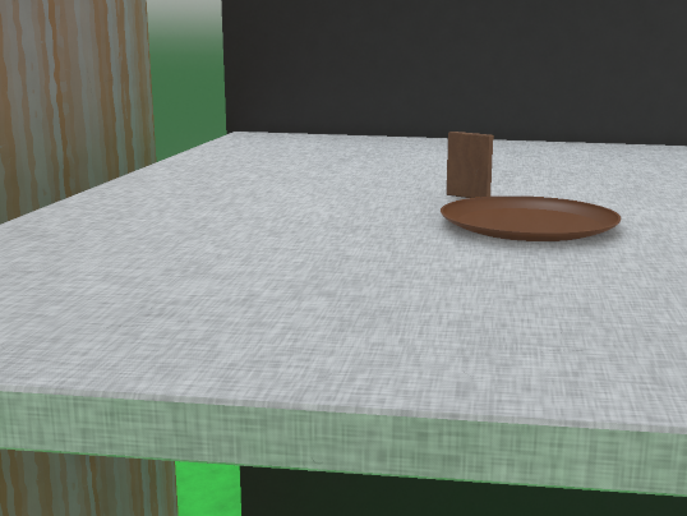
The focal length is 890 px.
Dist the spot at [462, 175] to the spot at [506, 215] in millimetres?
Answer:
92
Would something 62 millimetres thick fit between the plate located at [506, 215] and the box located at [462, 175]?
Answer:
No.
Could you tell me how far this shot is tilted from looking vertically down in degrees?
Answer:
75
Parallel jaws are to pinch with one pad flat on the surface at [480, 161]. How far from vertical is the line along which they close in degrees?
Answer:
90
